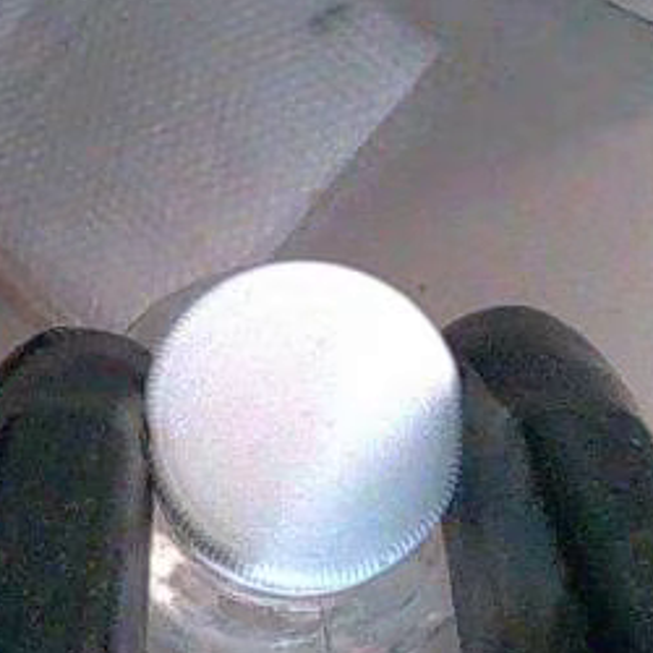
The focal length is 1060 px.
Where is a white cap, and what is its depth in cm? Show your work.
Location: (301, 385)
Edge pixels: (302, 262), (302, 594)
Apparent size = 594 - 262 = 332 px
Real size: about 2.7 cm
Depth = focal length * real size / apparent size = 1060 * 2.7 / 332 = 8.6 cm
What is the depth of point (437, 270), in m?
0.642
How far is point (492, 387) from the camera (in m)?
0.087
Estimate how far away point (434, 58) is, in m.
0.638
